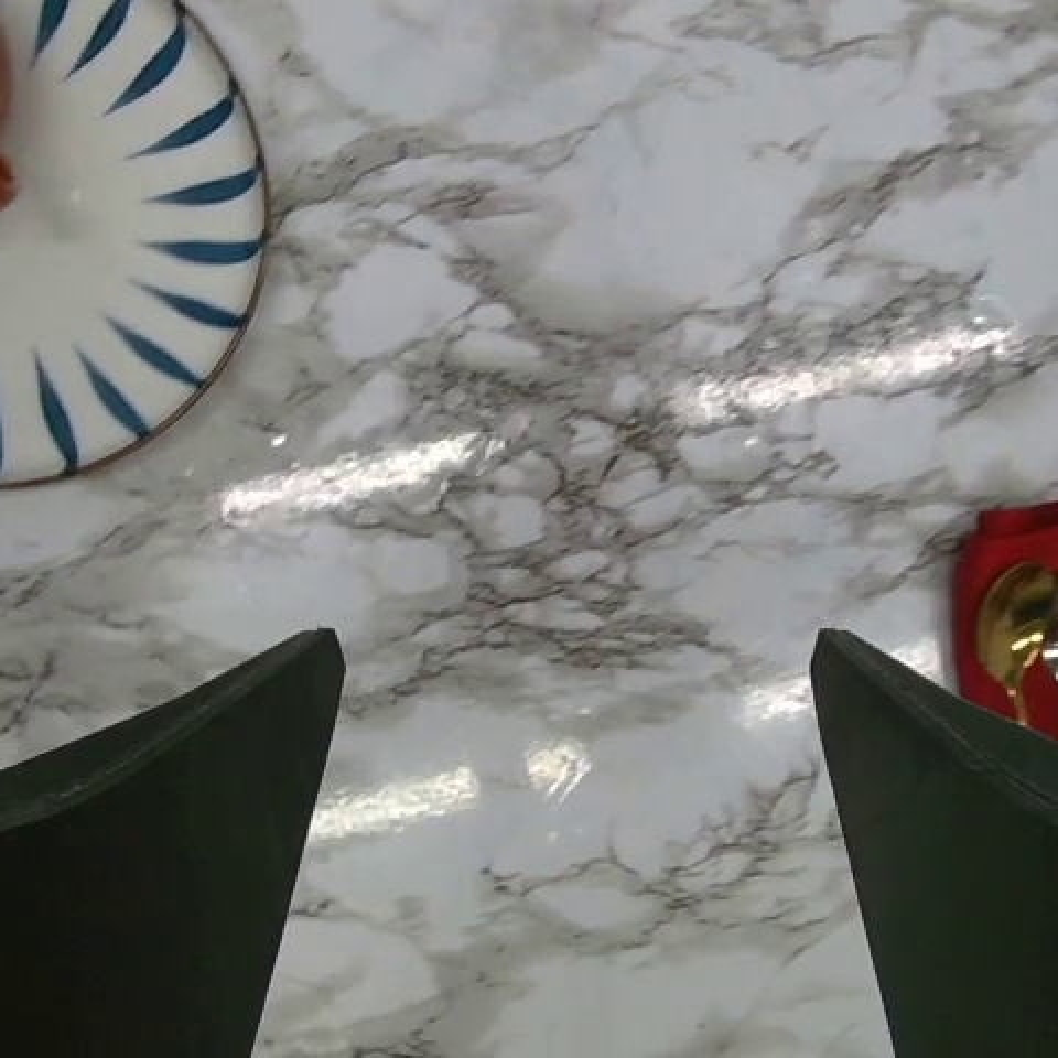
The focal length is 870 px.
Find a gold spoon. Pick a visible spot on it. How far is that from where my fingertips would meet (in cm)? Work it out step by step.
Where the fingertips would meet: at (568, 648), depth ≈ 14.9 cm
Gold spoon: at (1012, 618), depth ≈ 35.8 cm
Forward = object depth - fingertip depth = 35.8 - 14.9 = 20.9 cm
Right of the fingertips ≈ 17.6 cm
Down from the fingertips ≈ 1.4 cm
Straight-line distance = sqrt(forward^2 + right^2 + down^2) = sqrt(20.9^2 + 17.6^2 + 1.4^2) = 27.4 cm
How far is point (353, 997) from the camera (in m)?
0.353
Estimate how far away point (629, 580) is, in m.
0.357
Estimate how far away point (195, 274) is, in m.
0.315
